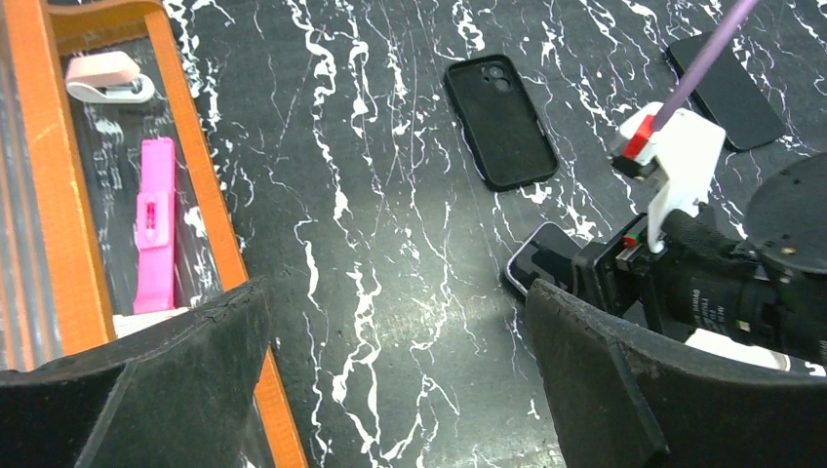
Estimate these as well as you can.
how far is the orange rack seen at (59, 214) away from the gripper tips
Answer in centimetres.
That's about 18.4 cm.
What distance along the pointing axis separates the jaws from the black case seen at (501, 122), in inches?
That'd be 11.3 in.
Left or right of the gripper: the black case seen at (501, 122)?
Right.
